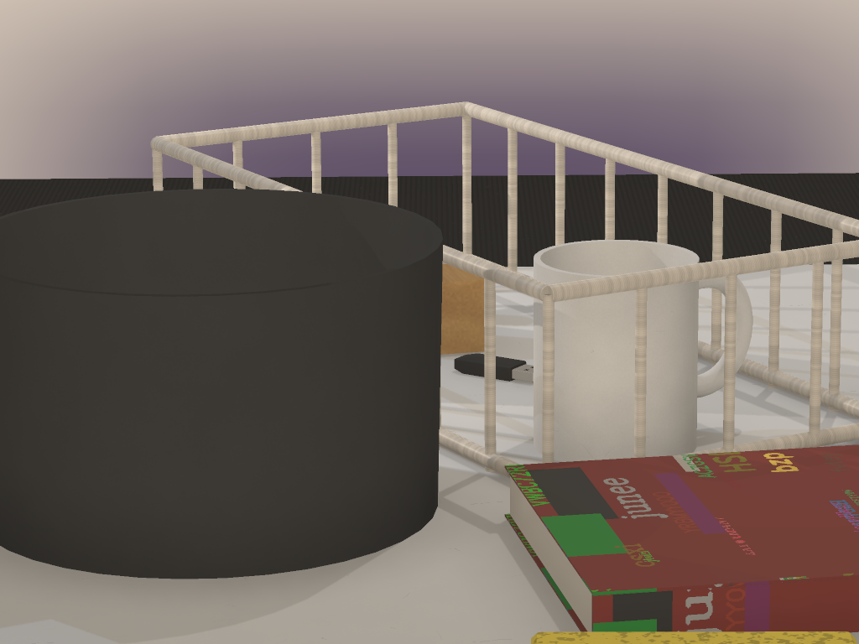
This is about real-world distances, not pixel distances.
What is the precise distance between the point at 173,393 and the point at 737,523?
0.740 ft

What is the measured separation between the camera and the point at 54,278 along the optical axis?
1.424m

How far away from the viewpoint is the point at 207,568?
128.5 cm

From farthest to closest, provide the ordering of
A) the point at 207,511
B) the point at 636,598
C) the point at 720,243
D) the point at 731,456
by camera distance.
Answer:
the point at 720,243 > the point at 731,456 > the point at 207,511 > the point at 636,598

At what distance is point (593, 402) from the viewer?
142.2 cm

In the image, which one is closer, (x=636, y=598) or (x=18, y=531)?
(x=636, y=598)

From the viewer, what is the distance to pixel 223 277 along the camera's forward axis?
1454mm

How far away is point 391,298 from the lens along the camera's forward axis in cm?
129.6

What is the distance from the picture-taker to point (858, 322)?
65.85 inches

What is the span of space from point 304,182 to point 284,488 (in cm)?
476.1

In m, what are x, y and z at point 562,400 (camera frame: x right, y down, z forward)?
(0.058, 0.034, 1.430)

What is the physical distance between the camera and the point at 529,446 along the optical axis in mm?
1460

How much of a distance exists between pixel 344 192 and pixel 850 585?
474.8 cm

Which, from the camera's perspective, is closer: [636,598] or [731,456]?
[636,598]

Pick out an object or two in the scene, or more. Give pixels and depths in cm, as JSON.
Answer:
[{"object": "pot", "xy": [217, 381], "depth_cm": 126.4}]

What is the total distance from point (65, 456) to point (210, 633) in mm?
107

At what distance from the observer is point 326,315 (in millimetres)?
1274

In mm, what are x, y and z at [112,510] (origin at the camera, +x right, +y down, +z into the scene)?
(-124, 74, 1283)
